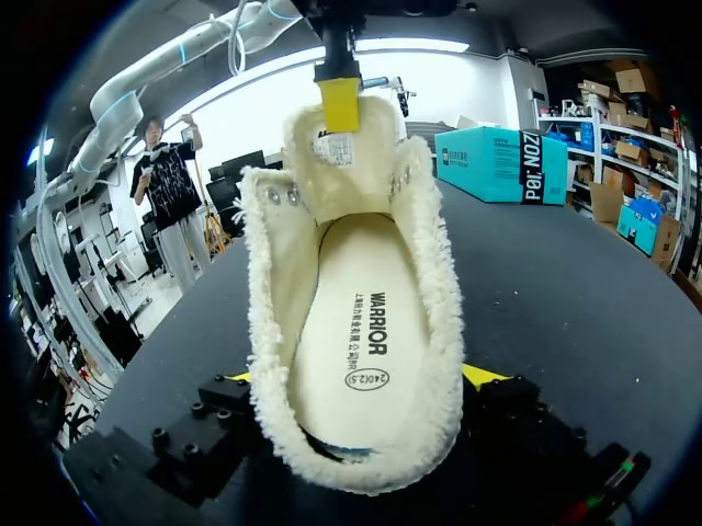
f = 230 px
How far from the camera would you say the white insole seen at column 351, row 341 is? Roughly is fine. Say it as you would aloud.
eleven centimetres

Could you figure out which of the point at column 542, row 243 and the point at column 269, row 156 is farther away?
the point at column 269, row 156

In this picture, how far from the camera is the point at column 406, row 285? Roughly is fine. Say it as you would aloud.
thirteen centimetres

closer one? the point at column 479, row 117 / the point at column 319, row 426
the point at column 319, row 426

